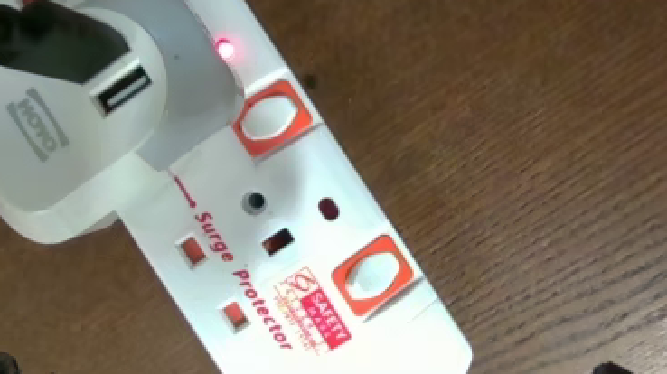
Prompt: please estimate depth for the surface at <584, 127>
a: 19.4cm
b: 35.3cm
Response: a: 19.4cm

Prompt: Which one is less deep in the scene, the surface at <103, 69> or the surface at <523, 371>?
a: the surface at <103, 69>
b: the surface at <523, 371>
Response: a: the surface at <103, 69>

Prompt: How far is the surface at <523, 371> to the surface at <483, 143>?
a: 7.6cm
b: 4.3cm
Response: a: 7.6cm

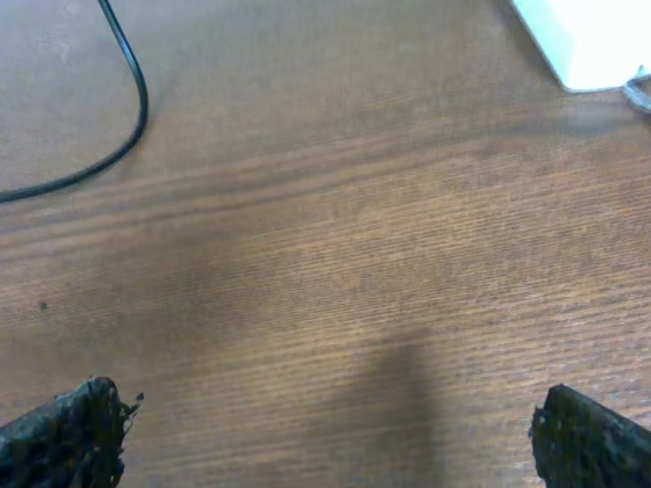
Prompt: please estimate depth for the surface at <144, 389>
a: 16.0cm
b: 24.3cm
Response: a: 16.0cm

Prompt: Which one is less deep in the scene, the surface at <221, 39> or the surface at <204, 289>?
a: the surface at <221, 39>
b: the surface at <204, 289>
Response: b: the surface at <204, 289>

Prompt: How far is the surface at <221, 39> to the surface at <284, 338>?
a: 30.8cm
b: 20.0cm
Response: b: 20.0cm

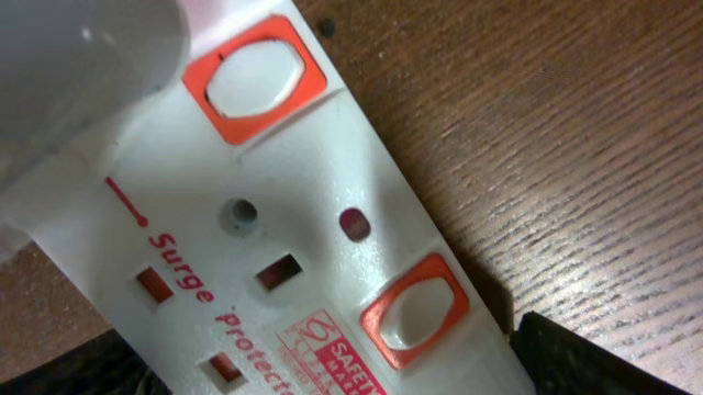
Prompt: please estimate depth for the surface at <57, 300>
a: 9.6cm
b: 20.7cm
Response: a: 9.6cm

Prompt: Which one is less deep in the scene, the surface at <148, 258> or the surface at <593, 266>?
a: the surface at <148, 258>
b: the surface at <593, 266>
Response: a: the surface at <148, 258>

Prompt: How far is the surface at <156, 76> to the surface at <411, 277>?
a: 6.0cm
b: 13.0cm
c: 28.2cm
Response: a: 6.0cm

